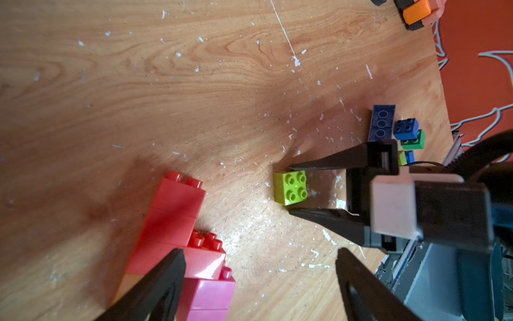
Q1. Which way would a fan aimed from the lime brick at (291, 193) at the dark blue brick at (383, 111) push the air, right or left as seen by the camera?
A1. right

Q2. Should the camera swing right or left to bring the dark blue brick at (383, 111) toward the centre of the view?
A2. right

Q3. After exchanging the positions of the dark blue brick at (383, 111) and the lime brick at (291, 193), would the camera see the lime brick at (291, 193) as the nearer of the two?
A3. no

